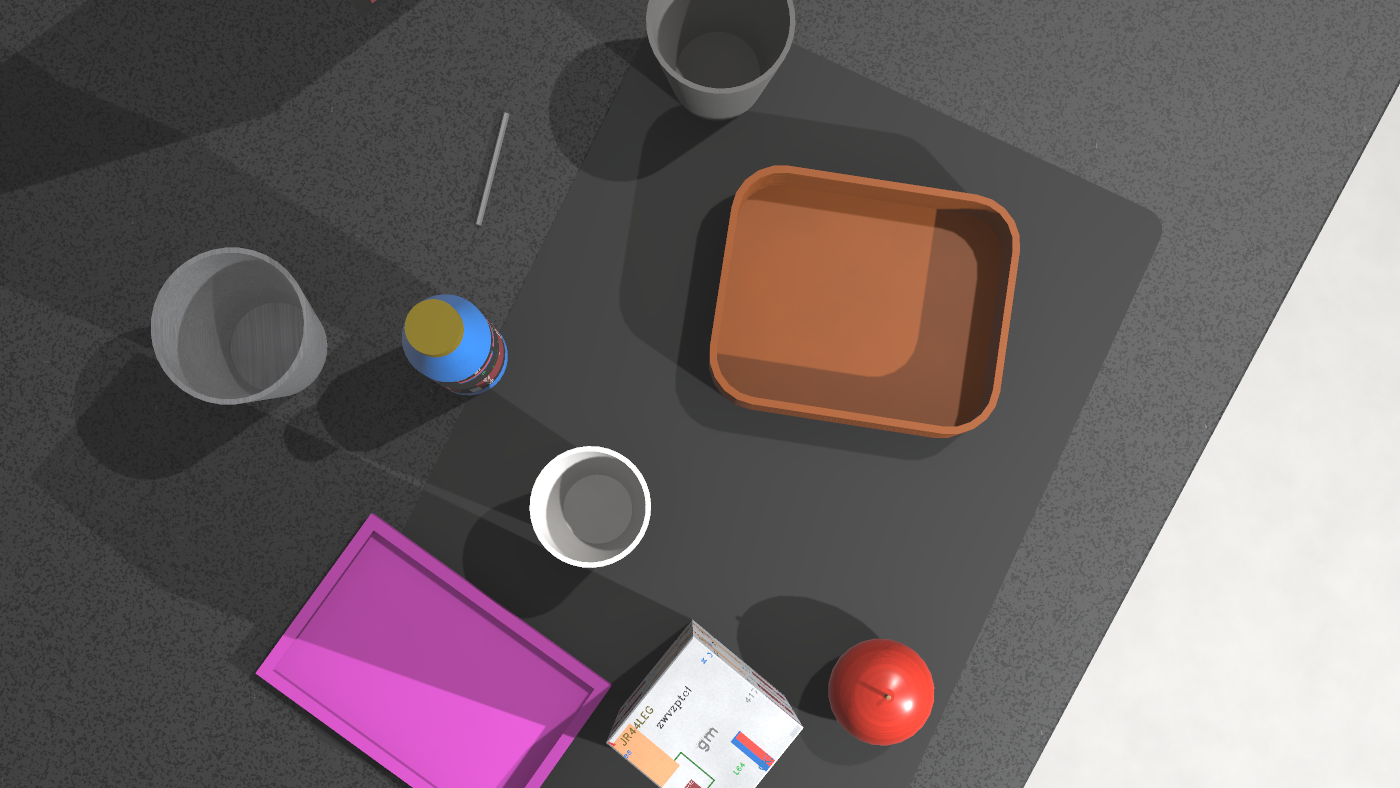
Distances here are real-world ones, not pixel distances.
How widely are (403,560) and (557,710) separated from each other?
0.431 ft

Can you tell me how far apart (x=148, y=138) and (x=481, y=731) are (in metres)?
0.425

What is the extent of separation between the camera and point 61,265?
3.508ft

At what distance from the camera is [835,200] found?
1072 millimetres

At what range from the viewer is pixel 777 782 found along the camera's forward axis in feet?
3.427

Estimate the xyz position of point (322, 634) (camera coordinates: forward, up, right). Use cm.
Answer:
(104.8, -14.7, -23.1)

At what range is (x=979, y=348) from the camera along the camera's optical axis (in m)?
1.064

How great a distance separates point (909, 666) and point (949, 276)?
9.61 inches

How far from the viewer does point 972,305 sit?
106.7cm

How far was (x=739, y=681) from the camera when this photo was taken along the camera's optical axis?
0.870 meters

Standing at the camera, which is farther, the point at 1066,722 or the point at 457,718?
the point at 1066,722

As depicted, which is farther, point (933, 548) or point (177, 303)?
point (933, 548)

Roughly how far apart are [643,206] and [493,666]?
0.299 meters

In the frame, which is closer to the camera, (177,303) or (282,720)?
(177,303)

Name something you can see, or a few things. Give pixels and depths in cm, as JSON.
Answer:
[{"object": "box", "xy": [703, 719], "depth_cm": 86.9}, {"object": "bottle", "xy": [454, 344], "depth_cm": 91.6}]

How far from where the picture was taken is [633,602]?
3.455 feet

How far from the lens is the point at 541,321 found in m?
1.067

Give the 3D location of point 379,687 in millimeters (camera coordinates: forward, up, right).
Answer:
(1045, -179, -195)
